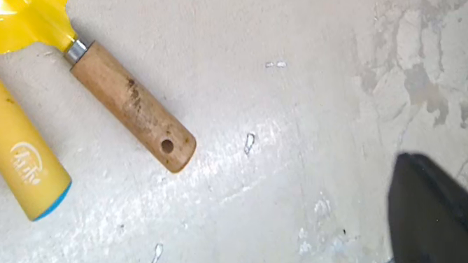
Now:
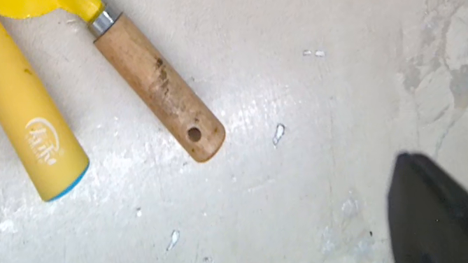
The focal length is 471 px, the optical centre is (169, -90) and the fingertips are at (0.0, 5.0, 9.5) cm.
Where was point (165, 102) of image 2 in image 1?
[138, 118]
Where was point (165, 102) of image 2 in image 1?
[138, 118]
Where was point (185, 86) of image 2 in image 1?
[156, 103]
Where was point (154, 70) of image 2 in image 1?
[126, 90]
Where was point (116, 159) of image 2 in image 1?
[98, 180]
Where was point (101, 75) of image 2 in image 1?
[79, 101]
